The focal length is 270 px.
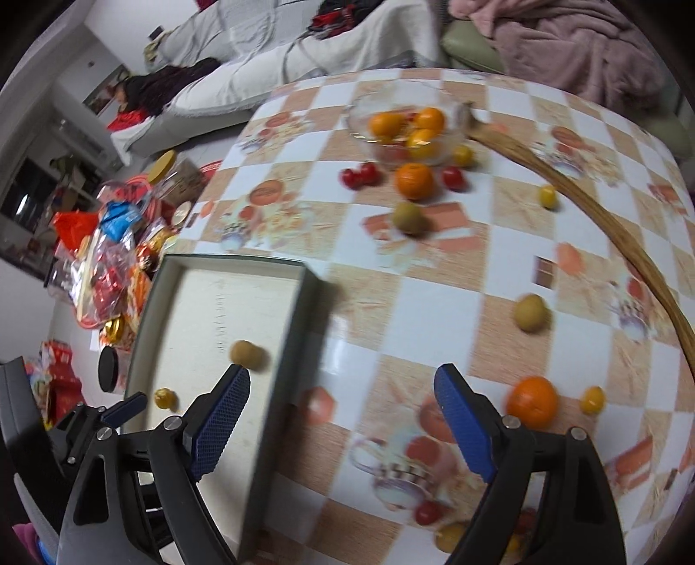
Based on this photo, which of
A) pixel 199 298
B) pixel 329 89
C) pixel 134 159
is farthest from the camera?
pixel 134 159

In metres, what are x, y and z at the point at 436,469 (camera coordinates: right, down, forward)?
(0.069, 0.124, 0.154)

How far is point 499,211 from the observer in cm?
19.9

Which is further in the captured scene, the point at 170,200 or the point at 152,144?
the point at 152,144

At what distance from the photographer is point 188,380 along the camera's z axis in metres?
0.239

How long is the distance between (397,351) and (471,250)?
10.3 centimetres

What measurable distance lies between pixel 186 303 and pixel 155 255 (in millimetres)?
386

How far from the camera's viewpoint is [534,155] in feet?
0.640

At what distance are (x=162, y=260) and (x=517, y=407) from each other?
37.8 cm

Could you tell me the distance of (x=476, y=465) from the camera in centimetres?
6.6

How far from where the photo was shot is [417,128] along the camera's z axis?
0.226 metres

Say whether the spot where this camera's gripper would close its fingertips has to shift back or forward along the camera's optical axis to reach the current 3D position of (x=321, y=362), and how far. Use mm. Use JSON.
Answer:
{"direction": "forward", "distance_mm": 79}

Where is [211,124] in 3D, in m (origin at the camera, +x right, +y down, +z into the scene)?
(-0.803, -1.066, 1.256)

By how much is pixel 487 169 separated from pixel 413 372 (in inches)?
8.17

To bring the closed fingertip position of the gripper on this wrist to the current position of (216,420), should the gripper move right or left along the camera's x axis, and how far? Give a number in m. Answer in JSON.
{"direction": "left", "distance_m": 0.045}

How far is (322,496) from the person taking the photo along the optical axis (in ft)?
0.558

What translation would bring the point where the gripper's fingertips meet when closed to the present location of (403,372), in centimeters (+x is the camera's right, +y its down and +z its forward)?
(4.4, 1.9, 5.7)

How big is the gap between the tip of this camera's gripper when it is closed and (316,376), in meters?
0.084

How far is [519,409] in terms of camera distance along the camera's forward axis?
0.129 m

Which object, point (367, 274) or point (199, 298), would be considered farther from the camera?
point (199, 298)

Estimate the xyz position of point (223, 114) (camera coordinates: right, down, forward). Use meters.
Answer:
(-0.647, -1.009, 1.117)

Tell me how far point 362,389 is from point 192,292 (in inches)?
8.76

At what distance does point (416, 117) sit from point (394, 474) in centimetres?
33.0

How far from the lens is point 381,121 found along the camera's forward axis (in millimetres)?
237

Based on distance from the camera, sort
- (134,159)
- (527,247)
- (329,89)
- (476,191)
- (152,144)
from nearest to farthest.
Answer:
(527,247), (476,191), (329,89), (152,144), (134,159)

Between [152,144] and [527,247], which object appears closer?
[527,247]

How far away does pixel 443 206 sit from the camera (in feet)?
0.716
